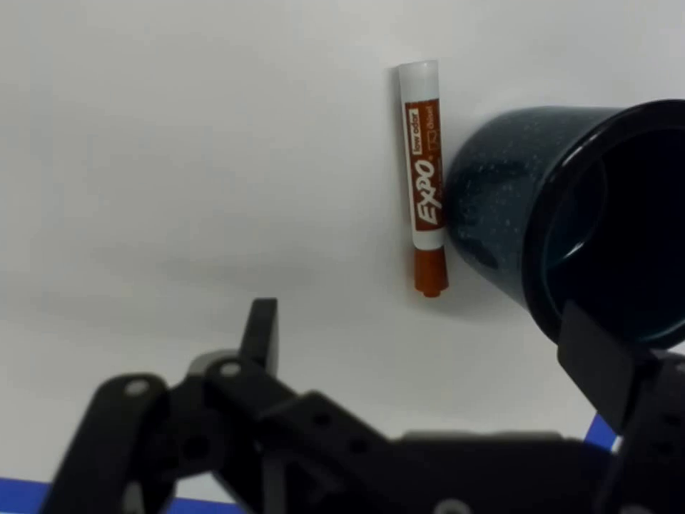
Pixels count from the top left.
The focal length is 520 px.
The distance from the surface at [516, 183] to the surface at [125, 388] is 176 millimetres.
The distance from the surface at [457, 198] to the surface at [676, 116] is 101 millimetres.
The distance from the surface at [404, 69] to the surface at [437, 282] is 113 millimetres.
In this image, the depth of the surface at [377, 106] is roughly 268 millimetres.
